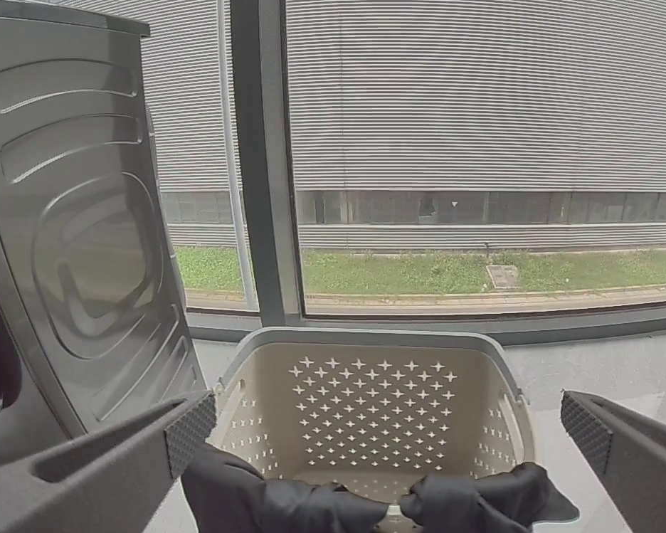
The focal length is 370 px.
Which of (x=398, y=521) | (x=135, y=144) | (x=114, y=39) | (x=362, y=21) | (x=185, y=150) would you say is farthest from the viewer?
(x=185, y=150)

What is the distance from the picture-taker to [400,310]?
1053mm

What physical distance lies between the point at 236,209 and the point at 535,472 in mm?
867

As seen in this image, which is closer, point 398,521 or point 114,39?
point 398,521

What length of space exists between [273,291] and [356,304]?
27.2cm

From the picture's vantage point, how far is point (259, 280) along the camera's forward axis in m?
0.884

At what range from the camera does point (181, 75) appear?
81.5 cm

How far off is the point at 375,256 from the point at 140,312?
58.7 cm

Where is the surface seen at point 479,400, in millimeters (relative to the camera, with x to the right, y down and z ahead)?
(213, 206, 517)

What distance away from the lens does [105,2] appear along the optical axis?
749 millimetres

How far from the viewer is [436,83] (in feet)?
2.474

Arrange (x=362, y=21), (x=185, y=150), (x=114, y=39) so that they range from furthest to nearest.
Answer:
(x=185, y=150) > (x=362, y=21) > (x=114, y=39)

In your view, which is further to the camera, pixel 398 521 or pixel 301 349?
pixel 301 349

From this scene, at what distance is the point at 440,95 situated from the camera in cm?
76.6

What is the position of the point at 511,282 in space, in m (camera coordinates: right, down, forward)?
(0.500, 0.054, 0.972)

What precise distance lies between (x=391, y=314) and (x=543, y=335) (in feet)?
1.453

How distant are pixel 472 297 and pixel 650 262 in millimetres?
586

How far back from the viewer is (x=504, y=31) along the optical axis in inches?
26.43

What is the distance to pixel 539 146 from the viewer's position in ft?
2.579

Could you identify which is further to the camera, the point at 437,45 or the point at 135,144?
the point at 437,45

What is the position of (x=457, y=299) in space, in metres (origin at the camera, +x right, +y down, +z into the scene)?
(0.349, 0.098, 1.017)

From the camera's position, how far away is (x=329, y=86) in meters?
0.793

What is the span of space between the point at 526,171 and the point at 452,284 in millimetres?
364
